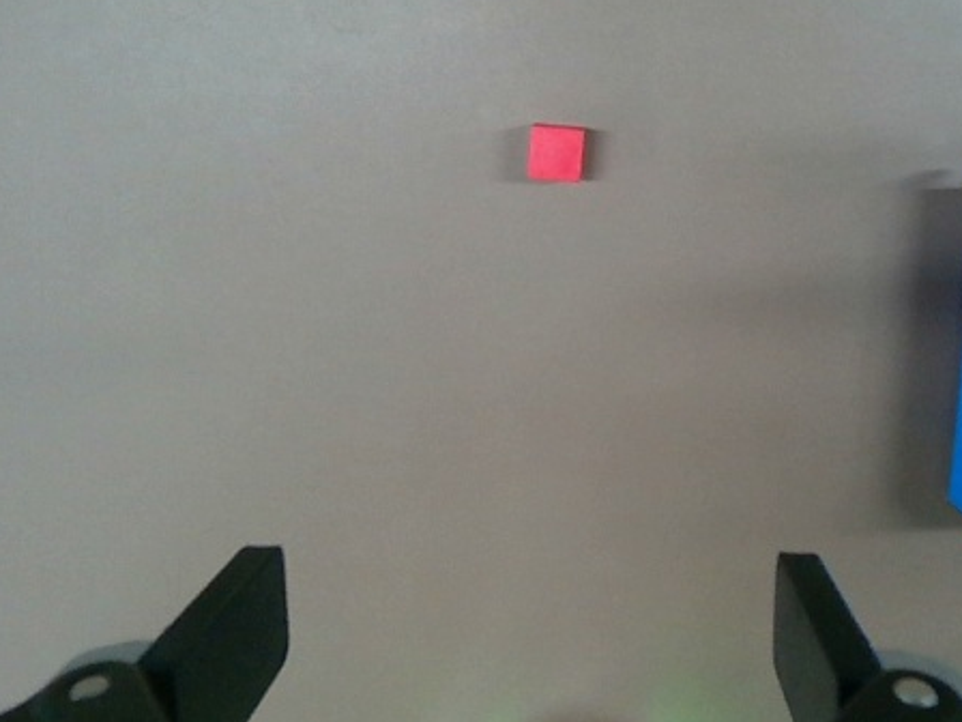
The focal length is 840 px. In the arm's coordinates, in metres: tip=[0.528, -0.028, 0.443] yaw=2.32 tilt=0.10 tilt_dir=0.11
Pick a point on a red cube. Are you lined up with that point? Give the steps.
Red cube: at (557, 142)
Where the gripper would land: (605, 275)
Error right in the picture ≈ -0.030 m
Error up in the picture ≈ 0.094 m
Picture right, in the arm's axes = (cos(yaw), sin(yaw)) = (cos(2.32), sin(2.32)) = (-0.681, 0.732)
Picture up, in the arm's axes = (-sin(yaw), cos(yaw)) = (-0.732, -0.681)
Move = error right · picture right + error up · picture up = -0.030 · (-0.681, 0.732) + 0.094 · (-0.732, -0.681) = (-0.048, -0.086) m
Target = tip + move = (0.528, -0.028) + (-0.048, -0.086) = (0.480, -0.114) m
Length of the move = √((-0.048)² + (-0.086)²) = 0.098 m
Lined up (within 0.02 m)? 0.098 ≥ 0.02, so no
